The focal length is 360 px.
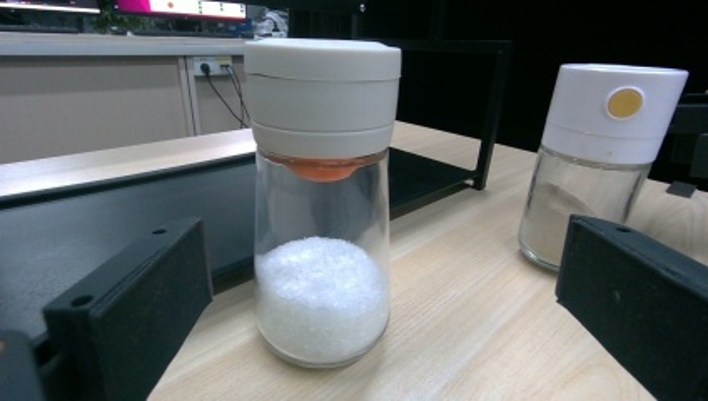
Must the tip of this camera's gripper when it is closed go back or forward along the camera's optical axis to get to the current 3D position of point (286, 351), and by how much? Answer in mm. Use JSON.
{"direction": "forward", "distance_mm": 44}

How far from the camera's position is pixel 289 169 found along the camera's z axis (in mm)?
127

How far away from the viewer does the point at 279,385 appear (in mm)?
159

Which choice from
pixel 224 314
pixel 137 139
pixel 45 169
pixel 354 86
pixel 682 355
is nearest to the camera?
pixel 682 355

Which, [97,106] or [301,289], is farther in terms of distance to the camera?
[97,106]

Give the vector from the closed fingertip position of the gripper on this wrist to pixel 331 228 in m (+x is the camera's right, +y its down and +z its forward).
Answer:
(-0.018, 0.002, 0.019)

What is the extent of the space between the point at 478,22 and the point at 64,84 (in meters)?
1.36

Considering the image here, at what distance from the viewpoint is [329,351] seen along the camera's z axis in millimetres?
153

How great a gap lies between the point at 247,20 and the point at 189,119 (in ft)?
2.48

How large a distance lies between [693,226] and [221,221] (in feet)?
1.24

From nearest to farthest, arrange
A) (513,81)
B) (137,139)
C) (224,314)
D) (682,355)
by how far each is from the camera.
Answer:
1. (682,355)
2. (224,314)
3. (513,81)
4. (137,139)

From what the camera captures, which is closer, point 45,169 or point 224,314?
point 224,314

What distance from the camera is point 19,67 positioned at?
1112mm

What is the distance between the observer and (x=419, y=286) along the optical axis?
8.67 inches

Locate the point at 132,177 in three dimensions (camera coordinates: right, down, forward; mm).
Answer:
(-211, -22, 344)

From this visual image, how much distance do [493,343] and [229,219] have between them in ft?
0.66

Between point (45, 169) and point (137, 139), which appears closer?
point (45, 169)

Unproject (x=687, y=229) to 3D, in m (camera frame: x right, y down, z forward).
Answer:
(0.268, 0.023, 0.289)

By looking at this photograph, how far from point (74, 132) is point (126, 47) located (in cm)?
35.0

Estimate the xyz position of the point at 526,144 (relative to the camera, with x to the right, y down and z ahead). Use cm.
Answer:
(52.2, -17.0, 109.0)

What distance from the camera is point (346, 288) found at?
14.3 centimetres

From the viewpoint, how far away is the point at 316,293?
14.1cm

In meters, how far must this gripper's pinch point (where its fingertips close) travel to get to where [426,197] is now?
0.23

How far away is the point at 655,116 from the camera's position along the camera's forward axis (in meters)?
0.17

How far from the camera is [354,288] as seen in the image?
14.4cm

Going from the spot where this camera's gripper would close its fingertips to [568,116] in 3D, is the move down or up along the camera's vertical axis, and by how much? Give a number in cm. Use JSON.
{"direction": "up", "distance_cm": 5.2}

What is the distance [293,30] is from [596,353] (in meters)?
1.52
